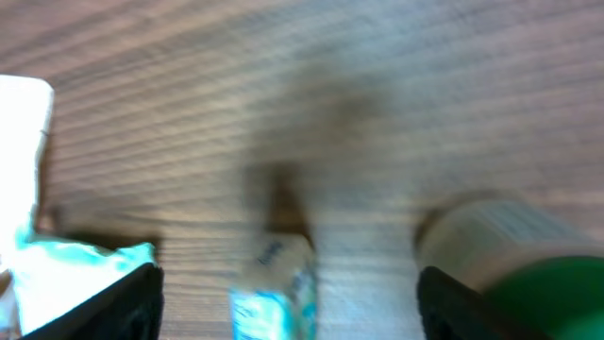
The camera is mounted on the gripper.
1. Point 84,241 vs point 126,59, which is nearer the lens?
Point 84,241 and point 126,59 differ in depth, and the closer of them is point 126,59.
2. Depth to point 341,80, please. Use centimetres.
The scene depth at point 341,80 is 14.3cm.
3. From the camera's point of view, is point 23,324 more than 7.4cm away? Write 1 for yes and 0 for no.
1
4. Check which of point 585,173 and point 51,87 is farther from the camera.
Of the pair point 585,173 and point 51,87, the one farther out is point 51,87.
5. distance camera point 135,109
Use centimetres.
From where the picture was taken, point 135,109 is about 16.1cm away.
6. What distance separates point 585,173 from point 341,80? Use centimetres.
A straight line from point 585,173 to point 341,80 would be 11.8cm long.
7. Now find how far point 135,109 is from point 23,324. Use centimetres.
The distance separating point 23,324 and point 135,109 is roughly 14.2cm.
